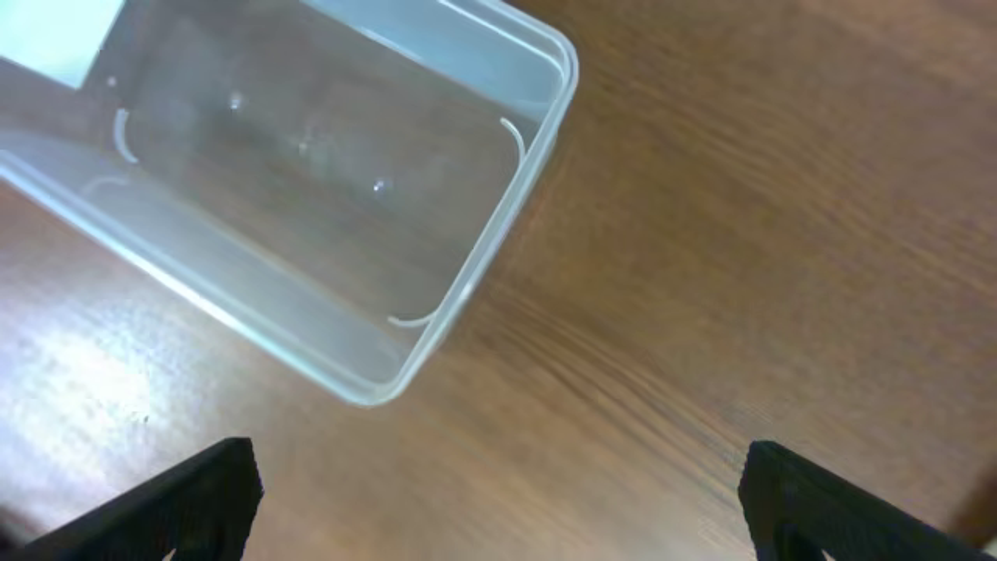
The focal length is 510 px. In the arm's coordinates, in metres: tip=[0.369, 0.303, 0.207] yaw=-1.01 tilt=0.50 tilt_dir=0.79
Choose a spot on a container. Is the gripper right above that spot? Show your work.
Container: pixel (288, 145)
Spot straight below the gripper: (539, 354)
Offset right in the picture: about -0.167 m
Offset up in the picture: about 0.136 m
Picture right, in the arm's axes = (cos(yaw), sin(yaw)) = (cos(-1.01), sin(-1.01)) = (0.532, -0.847)
Picture up, in the arm's axes = (-sin(yaw), cos(yaw)) = (0.847, 0.532)
Move = offset right * picture right + offset up * picture up = -0.167 * (0.532, -0.847) + 0.136 * (0.847, 0.532) = (0.026, 0.214) m
New position = tip + move = (0.369, 0.303) + (0.026, 0.214) = (0.395, 0.517) m
Length of the move = sqrt(0.026^2 + 0.214^2) = 0.216 m
Lined up (within 0.02 m)? 0.216 >= 0.02, so no
